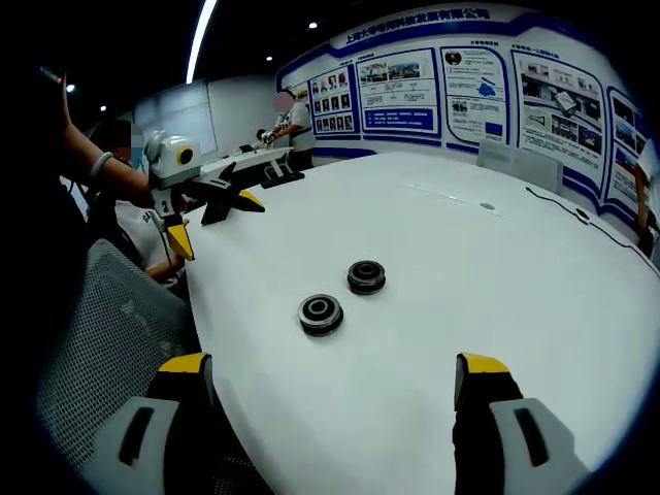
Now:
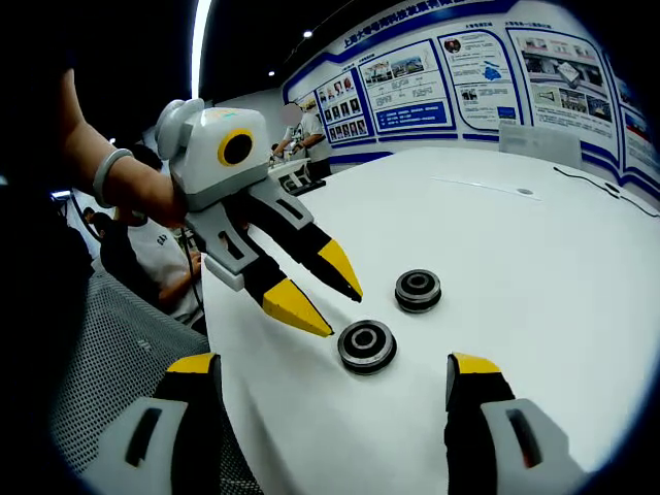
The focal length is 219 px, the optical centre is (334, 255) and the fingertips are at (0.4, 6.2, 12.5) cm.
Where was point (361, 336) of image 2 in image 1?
[316, 305]
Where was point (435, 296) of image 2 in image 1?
[379, 282]
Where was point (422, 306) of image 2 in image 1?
[367, 289]
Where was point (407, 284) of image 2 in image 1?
[358, 270]
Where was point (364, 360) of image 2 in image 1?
[316, 322]
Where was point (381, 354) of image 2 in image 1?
[330, 319]
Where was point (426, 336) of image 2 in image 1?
[368, 312]
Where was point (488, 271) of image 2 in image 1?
[431, 269]
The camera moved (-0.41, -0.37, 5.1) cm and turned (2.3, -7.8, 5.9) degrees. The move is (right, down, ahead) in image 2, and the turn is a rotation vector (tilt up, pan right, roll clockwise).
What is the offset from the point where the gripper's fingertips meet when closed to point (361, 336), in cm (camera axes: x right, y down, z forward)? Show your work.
In image 1: (316, 305)
Lens distortion: too large to triangulate
Estimated depth ~ 15.1 cm
Right of the camera ~ 2.0 cm
Down from the camera ~ 5.9 cm
Offset = (right, down, depth) - fingertips = (2.0, 5.9, 15.1) - (0.4, 6.2, 12.5) = (1.6, -0.3, 2.6) cm
Between the fingers? no
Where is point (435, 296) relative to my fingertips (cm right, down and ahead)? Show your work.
In image 1: (379, 282)
Lens distortion: too large to triangulate
Estimated depth ~ 17.1 cm
Right of the camera ~ 8.7 cm
Down from the camera ~ 3.5 cm
Offset = (right, down, depth) - fingertips = (8.7, 3.5, 17.1) - (0.4, 6.2, 12.5) = (8.3, -2.7, 4.6) cm
Between the fingers? no
